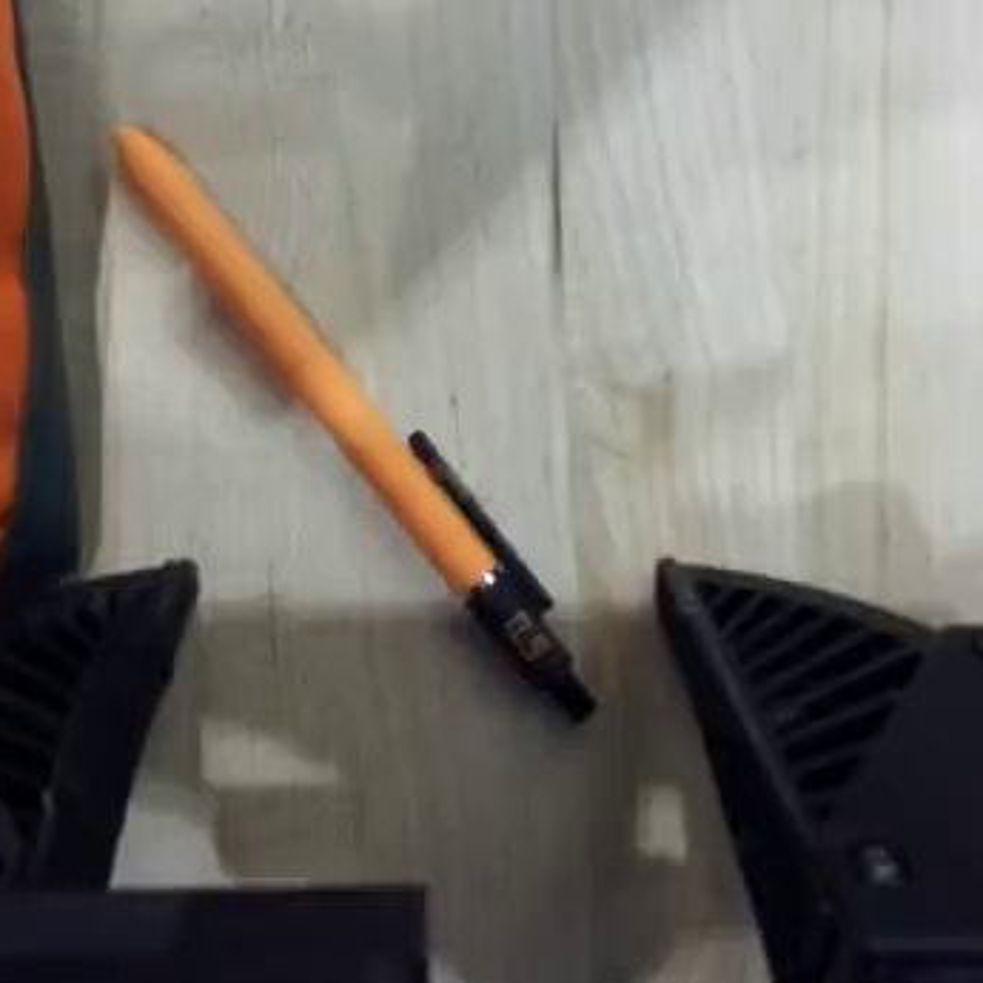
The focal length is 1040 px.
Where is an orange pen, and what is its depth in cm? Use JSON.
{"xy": [331, 403], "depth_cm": 20.3}
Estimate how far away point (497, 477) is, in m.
0.210
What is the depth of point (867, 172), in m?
0.211
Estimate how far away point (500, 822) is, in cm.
20.8
